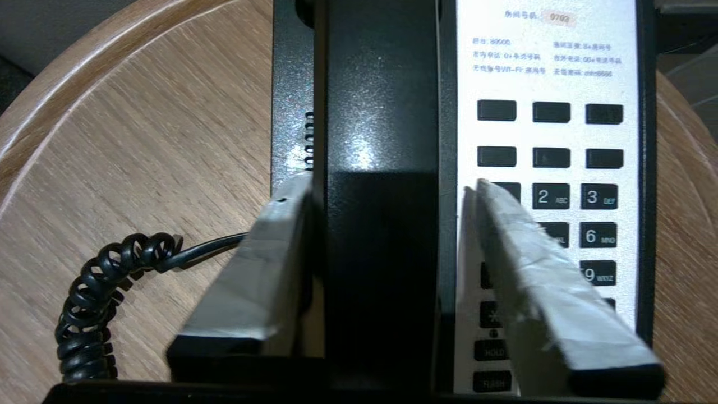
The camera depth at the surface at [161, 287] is 17.2 centimeters.
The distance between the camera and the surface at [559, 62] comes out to 13.4 centimeters.
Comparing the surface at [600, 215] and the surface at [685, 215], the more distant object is the surface at [685, 215].
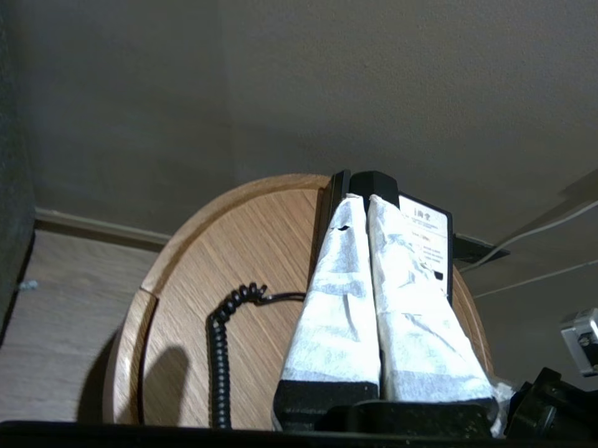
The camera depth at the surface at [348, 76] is 42.8 centimeters.
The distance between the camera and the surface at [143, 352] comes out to 32.6 centimeters.
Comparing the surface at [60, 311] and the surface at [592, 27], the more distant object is the surface at [60, 311].
